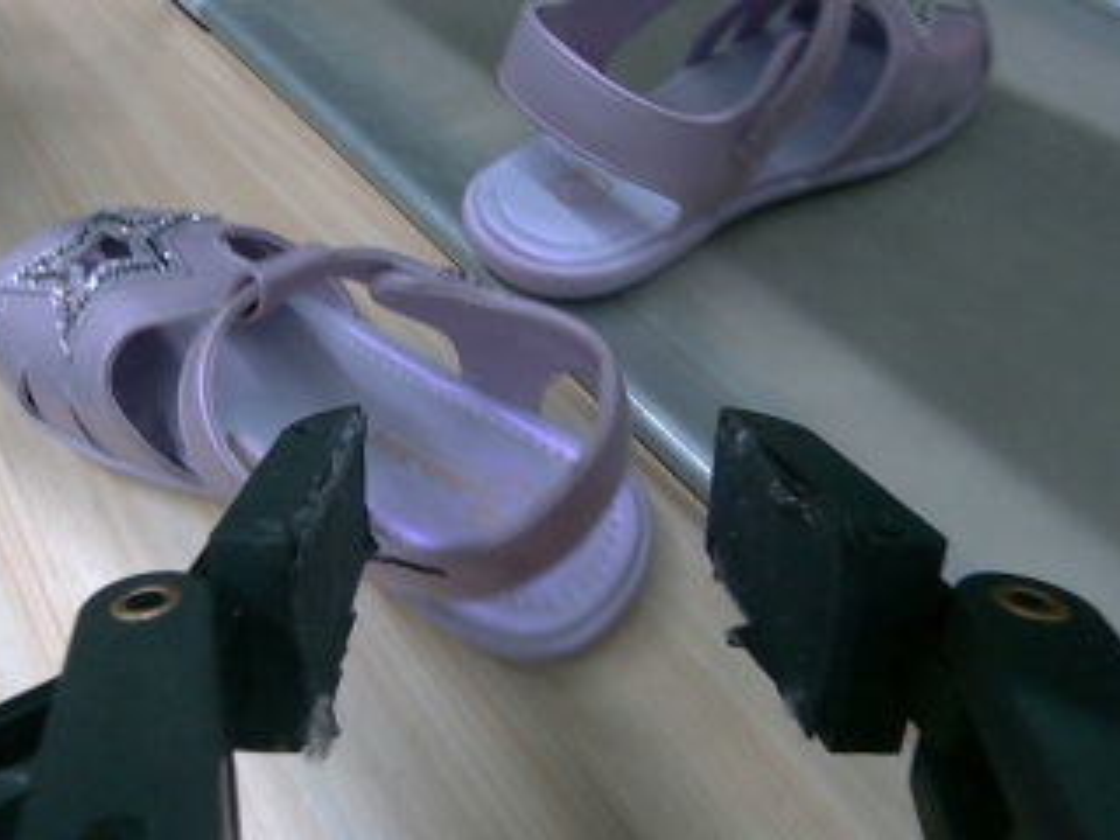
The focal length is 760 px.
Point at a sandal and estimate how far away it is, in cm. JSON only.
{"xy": [169, 337], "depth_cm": 15.8}
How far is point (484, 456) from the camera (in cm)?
17.1
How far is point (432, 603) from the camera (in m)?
0.158
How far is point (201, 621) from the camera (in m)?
0.066
